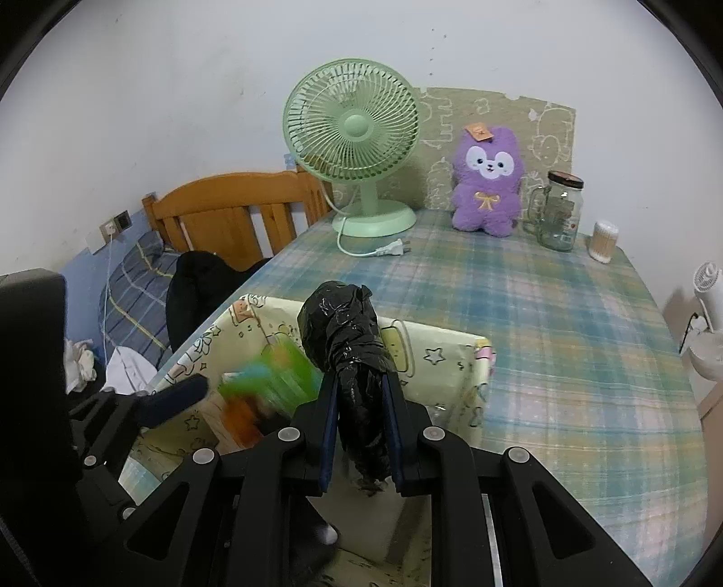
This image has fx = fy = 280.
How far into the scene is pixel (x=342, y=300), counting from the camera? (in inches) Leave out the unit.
5.0

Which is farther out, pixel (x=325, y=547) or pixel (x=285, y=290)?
pixel (x=285, y=290)

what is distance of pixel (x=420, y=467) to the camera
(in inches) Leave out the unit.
2.7

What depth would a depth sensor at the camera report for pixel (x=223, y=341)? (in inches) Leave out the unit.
7.9

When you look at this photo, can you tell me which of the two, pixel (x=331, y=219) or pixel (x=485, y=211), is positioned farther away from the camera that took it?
pixel (x=331, y=219)

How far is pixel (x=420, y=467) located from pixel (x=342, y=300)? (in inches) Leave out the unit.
3.1

